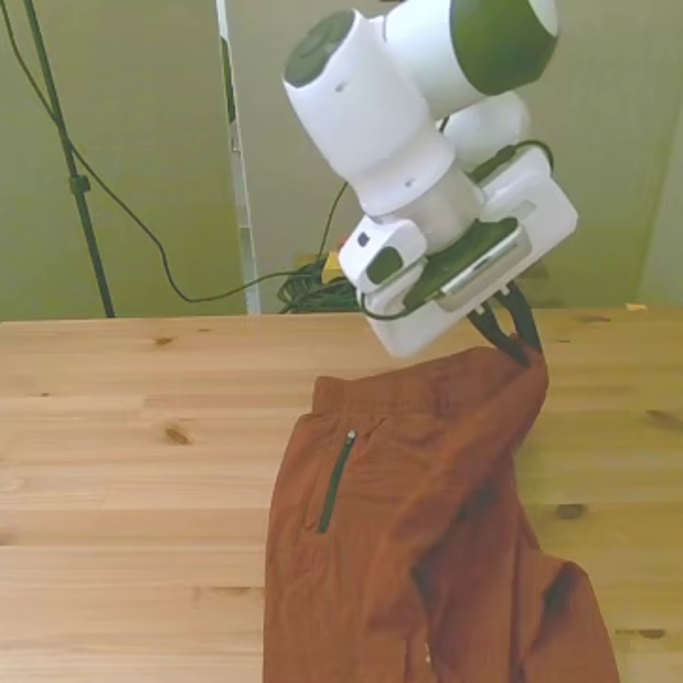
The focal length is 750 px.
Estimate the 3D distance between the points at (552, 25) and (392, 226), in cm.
18.3
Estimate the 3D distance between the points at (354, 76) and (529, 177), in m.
0.18
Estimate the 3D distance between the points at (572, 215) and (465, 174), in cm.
11.1
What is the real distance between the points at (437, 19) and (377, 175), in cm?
12.2
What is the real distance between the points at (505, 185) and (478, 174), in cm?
2.3
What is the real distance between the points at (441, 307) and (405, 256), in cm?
6.9
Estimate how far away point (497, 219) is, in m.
0.62
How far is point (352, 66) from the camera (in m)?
0.52
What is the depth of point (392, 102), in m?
0.53
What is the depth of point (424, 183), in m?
0.56
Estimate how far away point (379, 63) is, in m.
0.53
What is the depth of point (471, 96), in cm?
58.0
